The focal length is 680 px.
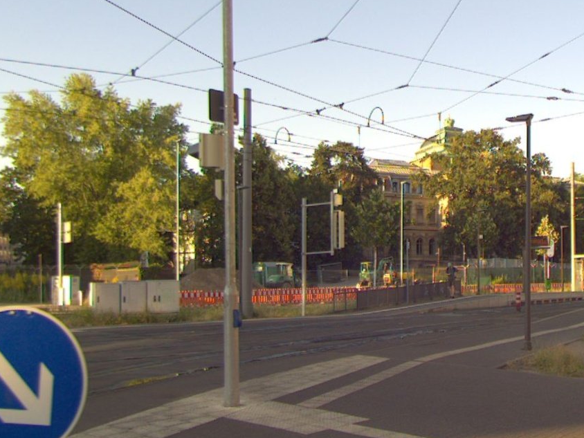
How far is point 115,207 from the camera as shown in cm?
7025

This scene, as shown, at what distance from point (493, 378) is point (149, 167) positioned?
68.8 metres

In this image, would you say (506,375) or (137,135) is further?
(137,135)

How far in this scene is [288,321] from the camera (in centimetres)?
2029

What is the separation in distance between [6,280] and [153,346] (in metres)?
42.0

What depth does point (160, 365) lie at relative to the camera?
36.4 ft

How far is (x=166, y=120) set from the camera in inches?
2937

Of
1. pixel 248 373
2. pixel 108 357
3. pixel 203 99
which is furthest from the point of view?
pixel 108 357

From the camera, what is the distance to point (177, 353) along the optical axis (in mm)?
12805

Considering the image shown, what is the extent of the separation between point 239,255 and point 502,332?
12.9 metres

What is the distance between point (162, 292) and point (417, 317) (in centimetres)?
902

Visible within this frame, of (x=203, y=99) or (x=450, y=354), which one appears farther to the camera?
(x=450, y=354)

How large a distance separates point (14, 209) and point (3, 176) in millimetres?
4568

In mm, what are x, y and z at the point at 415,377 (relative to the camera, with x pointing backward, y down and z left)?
(-8882, 2034, -1640)

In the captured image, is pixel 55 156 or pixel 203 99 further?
pixel 55 156

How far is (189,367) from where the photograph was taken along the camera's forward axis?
424 inches

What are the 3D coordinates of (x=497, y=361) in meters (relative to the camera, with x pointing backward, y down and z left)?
(-10.20, 2.14, -3.19)

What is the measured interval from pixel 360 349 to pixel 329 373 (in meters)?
2.83

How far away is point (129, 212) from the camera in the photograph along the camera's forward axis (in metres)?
70.0

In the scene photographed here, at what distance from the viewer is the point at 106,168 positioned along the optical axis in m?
71.7

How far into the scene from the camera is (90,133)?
72725 millimetres

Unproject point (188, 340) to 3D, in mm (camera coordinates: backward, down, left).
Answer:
(-15089, 2515, 2157)

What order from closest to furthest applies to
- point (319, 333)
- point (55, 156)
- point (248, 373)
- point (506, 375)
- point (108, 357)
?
1. point (506, 375)
2. point (248, 373)
3. point (108, 357)
4. point (319, 333)
5. point (55, 156)
